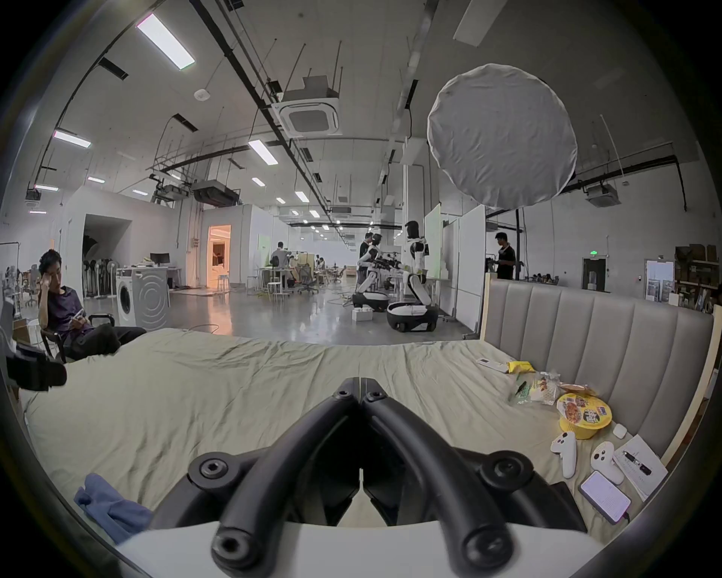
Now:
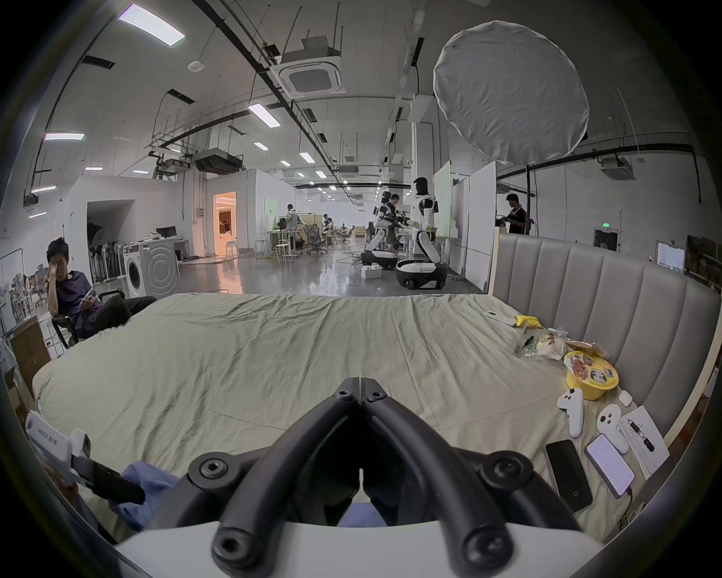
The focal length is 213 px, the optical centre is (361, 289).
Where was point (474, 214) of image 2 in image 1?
[463, 253]
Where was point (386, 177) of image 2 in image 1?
[377, 218]
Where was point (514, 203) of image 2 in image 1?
[502, 242]
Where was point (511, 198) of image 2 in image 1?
[500, 237]
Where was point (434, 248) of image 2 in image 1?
[424, 291]
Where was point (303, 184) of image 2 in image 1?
[297, 222]
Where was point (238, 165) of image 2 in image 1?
[235, 199]
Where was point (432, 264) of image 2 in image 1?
[423, 307]
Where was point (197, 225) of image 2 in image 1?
[190, 255]
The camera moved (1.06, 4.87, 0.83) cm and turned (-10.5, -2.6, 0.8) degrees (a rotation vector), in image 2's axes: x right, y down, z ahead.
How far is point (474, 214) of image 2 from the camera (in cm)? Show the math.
In image 1: (463, 253)
Lens distortion: too large to triangulate
Depth by eye ≈ 279.9 cm
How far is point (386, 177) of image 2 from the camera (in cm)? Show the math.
In image 1: (377, 218)
Lens distortion: too large to triangulate
Depth by eye ≈ 664.5 cm
